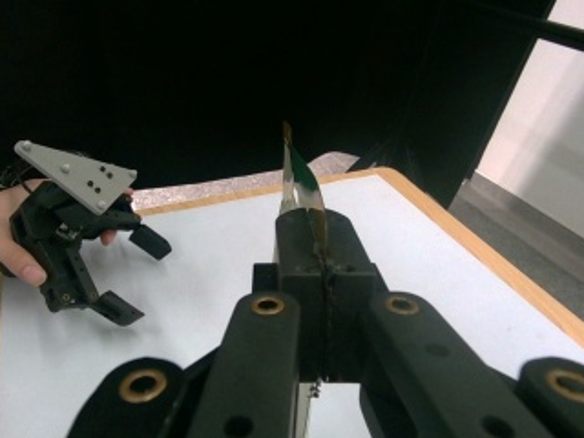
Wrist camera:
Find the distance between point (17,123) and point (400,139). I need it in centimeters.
Straight line: 125.2 cm.
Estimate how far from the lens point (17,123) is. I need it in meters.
0.979 m or so.
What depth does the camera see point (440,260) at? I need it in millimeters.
About 481 mm.
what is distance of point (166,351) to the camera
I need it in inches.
Estimated at 13.3 in.
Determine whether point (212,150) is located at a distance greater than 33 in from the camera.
Yes
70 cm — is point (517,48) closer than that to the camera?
No
